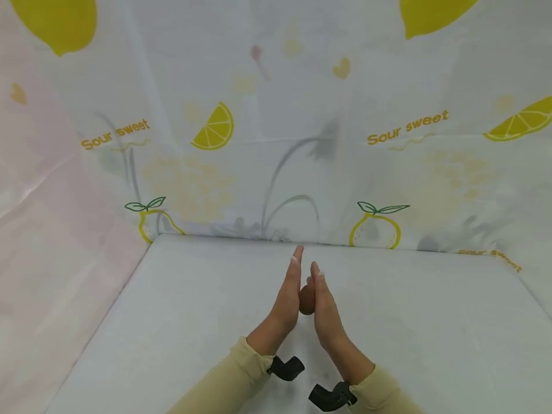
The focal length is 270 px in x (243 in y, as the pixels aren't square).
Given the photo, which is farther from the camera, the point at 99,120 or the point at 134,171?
the point at 134,171

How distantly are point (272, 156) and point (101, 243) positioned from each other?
44.6 centimetres

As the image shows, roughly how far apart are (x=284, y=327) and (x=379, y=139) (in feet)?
1.36

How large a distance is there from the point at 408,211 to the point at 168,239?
667 millimetres

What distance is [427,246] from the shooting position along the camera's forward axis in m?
0.75

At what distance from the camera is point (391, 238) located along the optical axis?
753 mm

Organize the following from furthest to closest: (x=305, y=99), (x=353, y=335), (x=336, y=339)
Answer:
1. (x=353, y=335)
2. (x=305, y=99)
3. (x=336, y=339)

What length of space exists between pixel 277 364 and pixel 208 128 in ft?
1.60

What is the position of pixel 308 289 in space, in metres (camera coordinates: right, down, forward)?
(0.059, 0.167, 0.500)

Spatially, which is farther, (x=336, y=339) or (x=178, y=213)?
(x=178, y=213)

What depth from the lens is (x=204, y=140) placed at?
22.37 inches

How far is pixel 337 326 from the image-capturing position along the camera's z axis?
1.391ft

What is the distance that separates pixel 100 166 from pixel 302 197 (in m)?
0.47

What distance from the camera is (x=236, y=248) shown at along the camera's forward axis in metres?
0.80

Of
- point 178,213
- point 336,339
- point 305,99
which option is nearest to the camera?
point 336,339

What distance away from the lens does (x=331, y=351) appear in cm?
42.3

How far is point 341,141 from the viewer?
57.1 centimetres

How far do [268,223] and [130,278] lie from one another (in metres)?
0.39

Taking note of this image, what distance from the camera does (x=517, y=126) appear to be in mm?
547

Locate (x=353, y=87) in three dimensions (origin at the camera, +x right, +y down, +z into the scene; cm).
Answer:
(13.9, -23.9, 50.1)

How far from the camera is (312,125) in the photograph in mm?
544

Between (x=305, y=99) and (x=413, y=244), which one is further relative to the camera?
(x=413, y=244)

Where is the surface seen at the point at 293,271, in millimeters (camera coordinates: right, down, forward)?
(27, 110, 425)
